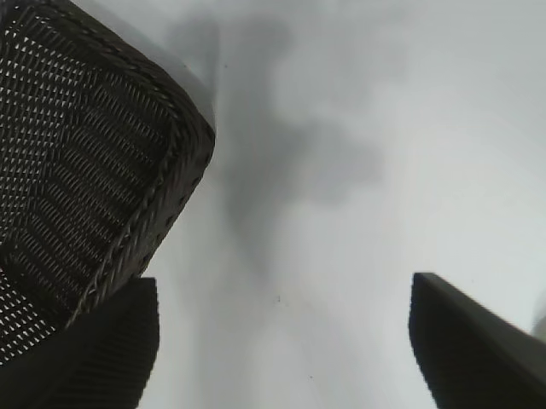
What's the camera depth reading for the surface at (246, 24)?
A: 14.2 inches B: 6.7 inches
A
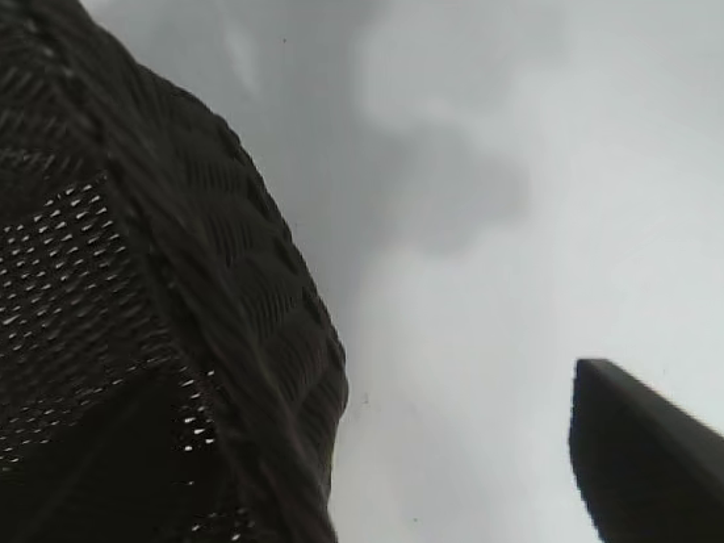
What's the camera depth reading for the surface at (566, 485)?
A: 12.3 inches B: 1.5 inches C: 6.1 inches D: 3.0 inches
A
